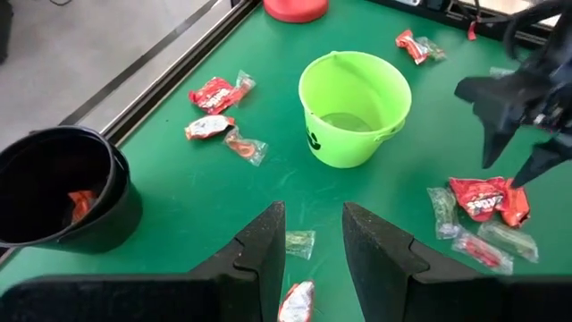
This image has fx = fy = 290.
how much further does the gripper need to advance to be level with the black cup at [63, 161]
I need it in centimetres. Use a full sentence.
The black cup at [63, 161] lies ahead of the gripper tips, along the gripper axis, by 26.6 centimetres.

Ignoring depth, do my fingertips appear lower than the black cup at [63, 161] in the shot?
Yes.

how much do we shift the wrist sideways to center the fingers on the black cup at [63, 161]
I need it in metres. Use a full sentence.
Relative to the jaws, the side-to-side position of the black cup at [63, 161] is 0.315 metres to the left.

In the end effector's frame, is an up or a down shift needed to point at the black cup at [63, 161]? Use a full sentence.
For pointing at the black cup at [63, 161], the required vertical shift in the tool frame is down.

